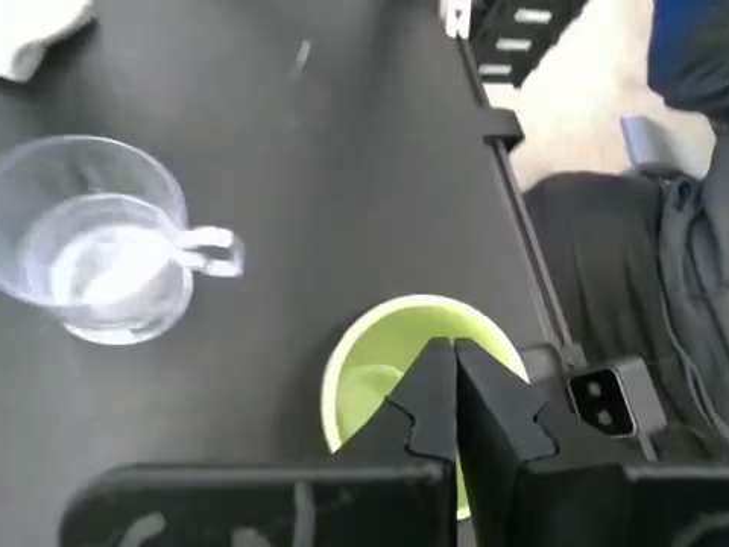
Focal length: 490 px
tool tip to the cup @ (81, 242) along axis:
5.4in.
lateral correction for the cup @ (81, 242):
Left.
